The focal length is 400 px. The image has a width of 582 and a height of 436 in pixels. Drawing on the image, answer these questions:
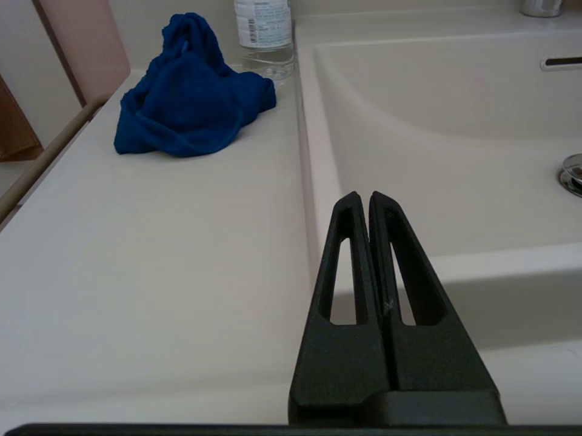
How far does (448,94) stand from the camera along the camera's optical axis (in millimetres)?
436

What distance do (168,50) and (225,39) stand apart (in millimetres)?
168

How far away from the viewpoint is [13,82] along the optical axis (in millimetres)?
552

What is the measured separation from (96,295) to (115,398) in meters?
0.071

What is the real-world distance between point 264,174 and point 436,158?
21.4cm

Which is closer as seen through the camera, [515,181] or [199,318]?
[199,318]

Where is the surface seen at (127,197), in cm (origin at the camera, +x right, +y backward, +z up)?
(-12.5, -31.8, 1.6)

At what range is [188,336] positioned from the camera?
0.711 feet

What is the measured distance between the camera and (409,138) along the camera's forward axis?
0.447 m

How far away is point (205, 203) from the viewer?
30.4 centimetres

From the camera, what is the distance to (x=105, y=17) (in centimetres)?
51.7

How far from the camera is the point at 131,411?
190 mm

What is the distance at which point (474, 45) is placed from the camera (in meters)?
0.416

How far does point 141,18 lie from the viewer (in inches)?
19.82

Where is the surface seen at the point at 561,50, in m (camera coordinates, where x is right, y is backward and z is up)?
(0.303, -0.416, 0.188)

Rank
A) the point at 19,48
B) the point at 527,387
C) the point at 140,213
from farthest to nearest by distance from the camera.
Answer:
the point at 19,48, the point at 140,213, the point at 527,387

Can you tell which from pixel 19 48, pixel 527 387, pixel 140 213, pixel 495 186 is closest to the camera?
pixel 527 387

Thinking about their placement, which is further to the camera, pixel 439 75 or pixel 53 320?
pixel 439 75

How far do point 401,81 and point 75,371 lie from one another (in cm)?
39.4

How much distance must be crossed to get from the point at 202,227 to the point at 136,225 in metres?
0.048

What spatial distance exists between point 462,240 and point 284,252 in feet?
0.564

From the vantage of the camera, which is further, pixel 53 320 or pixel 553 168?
pixel 553 168

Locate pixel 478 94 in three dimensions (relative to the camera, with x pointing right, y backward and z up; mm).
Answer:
(214, -435, 142)
